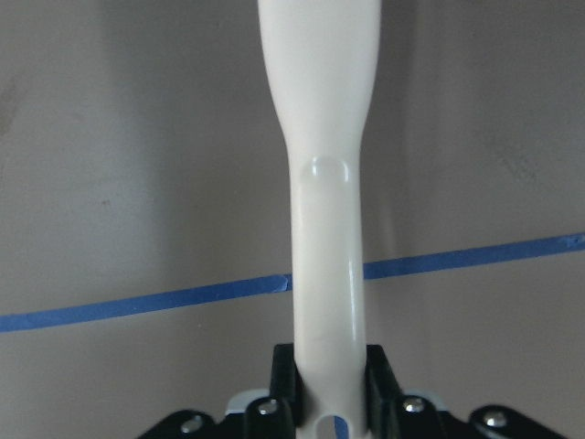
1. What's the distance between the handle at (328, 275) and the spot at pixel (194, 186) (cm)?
10.2 cm.
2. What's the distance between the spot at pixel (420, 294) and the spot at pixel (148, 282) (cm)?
14.5 cm.
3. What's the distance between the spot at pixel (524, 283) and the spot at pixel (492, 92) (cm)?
10.2 cm.
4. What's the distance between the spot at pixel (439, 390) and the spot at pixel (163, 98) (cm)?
21.5 cm.
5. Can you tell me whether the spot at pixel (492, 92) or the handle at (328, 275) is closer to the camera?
The handle at (328, 275).
